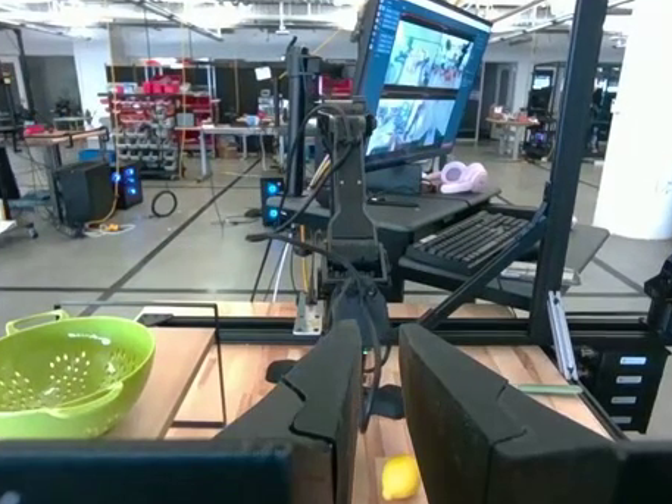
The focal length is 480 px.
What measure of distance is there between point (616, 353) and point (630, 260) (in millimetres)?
2712

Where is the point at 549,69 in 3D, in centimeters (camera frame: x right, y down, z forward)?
(185.8, -158.7, 414.2)

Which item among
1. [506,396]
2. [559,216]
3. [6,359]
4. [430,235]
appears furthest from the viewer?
[430,235]

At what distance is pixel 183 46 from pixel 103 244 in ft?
7.373

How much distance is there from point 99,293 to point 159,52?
2848mm

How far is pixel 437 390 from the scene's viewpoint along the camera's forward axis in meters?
0.077

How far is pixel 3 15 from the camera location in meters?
4.187

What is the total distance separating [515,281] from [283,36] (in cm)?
428.8

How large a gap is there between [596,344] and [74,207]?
377.7 centimetres

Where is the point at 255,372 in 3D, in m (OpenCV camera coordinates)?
(-0.106, 0.159, 0.623)

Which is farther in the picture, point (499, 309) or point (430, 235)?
point (430, 235)

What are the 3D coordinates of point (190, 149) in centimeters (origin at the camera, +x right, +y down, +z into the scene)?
(-147.5, -104.1, 483.8)

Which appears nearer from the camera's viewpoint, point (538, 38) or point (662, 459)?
point (662, 459)

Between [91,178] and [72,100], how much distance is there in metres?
1.330

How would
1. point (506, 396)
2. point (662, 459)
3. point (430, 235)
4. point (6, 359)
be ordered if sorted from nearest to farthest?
point (662, 459) < point (506, 396) < point (6, 359) < point (430, 235)

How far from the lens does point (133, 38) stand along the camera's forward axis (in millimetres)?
4441

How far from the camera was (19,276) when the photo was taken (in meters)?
2.814

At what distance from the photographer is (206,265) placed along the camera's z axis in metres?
2.983

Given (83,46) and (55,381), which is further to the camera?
(83,46)

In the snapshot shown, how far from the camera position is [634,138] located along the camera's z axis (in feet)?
10.655

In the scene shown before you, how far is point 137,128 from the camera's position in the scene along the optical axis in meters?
4.363

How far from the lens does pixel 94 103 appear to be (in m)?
4.492

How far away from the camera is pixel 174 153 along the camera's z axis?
451.0 centimetres
